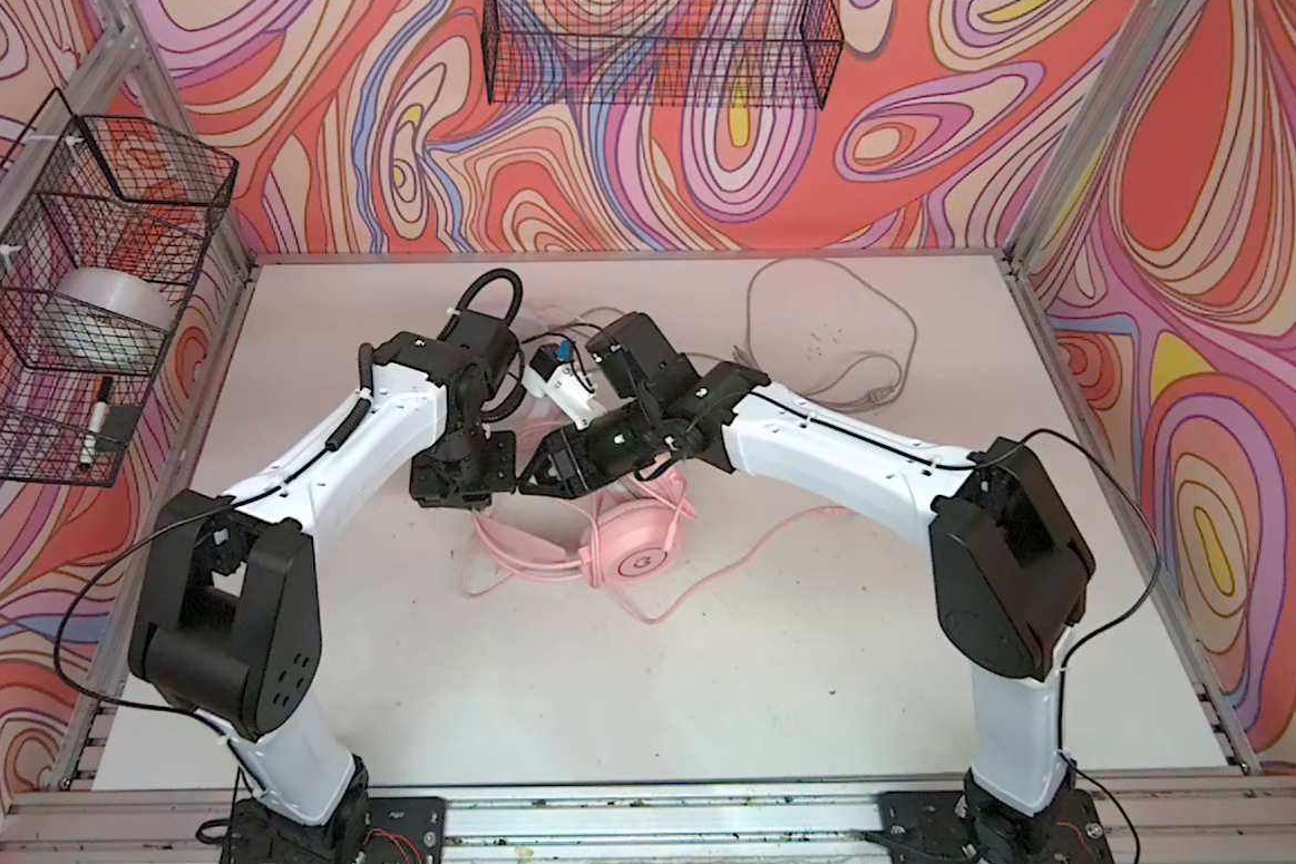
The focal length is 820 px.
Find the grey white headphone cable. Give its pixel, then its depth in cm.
(914, 345), 114.1 cm
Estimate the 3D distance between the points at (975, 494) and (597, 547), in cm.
36.3
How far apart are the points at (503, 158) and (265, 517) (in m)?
0.770
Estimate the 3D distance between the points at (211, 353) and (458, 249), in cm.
38.9
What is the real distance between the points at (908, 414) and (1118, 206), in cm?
38.8
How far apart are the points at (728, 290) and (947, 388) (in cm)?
32.9
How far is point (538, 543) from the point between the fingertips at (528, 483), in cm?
6.6
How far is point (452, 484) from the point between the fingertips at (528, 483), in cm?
9.5
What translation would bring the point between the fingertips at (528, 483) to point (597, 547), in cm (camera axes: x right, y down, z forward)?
7.1, 5.1, -5.7
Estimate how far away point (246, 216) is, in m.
1.214
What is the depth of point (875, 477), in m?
0.547
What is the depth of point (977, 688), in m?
0.596
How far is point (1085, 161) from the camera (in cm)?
113.8
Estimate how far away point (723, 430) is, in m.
0.635
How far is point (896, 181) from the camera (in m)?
1.197
